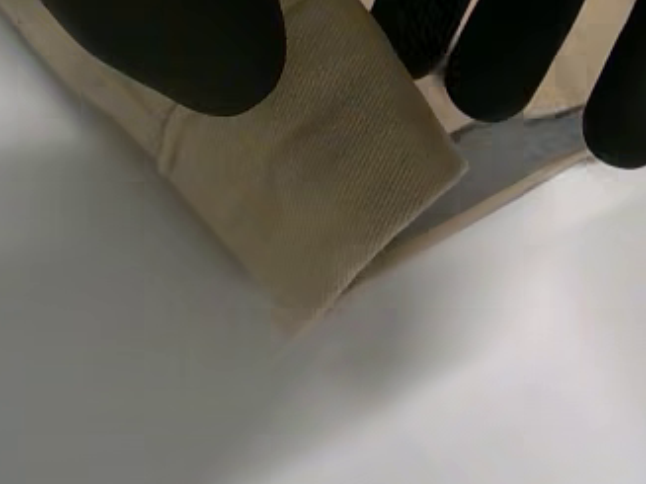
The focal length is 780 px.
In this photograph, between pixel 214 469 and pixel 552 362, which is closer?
pixel 214 469

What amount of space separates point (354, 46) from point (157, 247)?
71mm

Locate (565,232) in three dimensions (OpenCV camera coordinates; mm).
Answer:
(82, -3, 258)

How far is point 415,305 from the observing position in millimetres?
200

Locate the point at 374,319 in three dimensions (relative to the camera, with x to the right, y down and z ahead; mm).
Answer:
(13, 18, 190)

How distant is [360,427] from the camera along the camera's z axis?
0.172m

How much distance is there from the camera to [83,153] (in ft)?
0.543

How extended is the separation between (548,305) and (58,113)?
146 millimetres

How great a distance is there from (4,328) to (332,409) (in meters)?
0.067

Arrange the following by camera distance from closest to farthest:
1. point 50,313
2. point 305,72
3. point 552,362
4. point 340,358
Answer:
point 305,72, point 50,313, point 340,358, point 552,362

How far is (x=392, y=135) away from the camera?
11.8cm

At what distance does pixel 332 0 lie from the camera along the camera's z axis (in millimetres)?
111

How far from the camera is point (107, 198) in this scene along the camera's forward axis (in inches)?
6.47

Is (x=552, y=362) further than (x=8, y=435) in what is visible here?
Yes

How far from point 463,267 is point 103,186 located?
0.332 feet

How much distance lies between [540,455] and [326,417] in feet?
0.212

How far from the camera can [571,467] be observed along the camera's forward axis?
204 millimetres

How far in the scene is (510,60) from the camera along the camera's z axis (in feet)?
0.424

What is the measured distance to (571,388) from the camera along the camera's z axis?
8.63 inches

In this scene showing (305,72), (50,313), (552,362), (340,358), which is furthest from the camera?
(552,362)

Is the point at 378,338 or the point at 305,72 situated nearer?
the point at 305,72

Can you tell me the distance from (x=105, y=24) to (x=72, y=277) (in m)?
0.084

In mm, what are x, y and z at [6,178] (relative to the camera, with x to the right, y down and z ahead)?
(-60, -12, 153)
